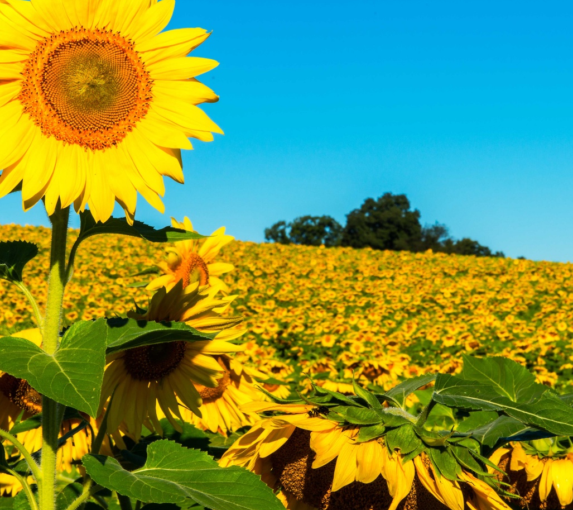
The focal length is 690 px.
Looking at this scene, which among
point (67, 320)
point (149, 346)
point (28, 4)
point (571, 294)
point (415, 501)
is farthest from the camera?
point (571, 294)

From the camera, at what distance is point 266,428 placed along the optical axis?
1.46 metres

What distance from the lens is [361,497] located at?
141cm

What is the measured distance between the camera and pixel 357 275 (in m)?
18.3

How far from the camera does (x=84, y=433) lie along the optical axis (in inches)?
104

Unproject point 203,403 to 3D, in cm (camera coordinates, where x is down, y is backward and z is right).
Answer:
(55, -266, -31)

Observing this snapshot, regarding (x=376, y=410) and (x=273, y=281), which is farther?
(x=273, y=281)

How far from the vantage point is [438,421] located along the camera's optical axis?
216 cm

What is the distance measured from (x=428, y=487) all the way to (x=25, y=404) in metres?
1.58

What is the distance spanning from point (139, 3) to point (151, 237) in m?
0.60

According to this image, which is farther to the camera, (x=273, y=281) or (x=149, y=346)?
(x=273, y=281)

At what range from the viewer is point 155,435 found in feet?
8.04

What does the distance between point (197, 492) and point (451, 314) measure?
40.3 ft

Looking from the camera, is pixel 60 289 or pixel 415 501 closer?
pixel 415 501

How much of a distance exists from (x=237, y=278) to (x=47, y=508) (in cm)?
1534

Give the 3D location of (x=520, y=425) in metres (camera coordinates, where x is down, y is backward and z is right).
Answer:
(0.37, -1.51, 0.51)

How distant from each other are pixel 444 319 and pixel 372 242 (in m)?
37.4

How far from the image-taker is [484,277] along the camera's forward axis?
1865cm

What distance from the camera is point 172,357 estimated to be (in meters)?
2.15

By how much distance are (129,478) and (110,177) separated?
71 centimetres

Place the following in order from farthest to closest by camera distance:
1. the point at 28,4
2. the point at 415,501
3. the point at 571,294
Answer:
the point at 571,294 → the point at 28,4 → the point at 415,501

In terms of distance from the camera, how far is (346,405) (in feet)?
4.58

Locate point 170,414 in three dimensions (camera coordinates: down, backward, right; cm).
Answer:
(51, -226, -37)
